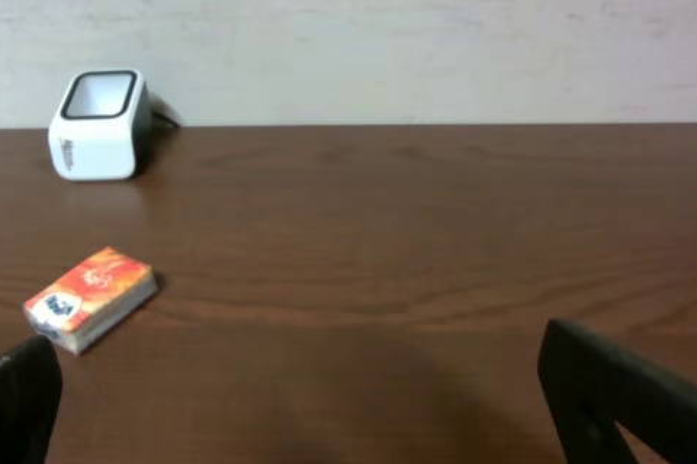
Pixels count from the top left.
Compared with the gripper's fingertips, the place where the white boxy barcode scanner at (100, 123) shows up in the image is higher.
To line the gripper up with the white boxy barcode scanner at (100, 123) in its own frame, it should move 0.193m to the left and 0.055m down.
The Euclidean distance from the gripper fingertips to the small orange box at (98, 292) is 0.253m.
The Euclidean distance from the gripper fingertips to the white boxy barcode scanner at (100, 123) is 0.441m.
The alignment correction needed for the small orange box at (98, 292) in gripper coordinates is 0.128m to the left and 0.113m down.
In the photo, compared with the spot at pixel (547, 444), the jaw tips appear higher.
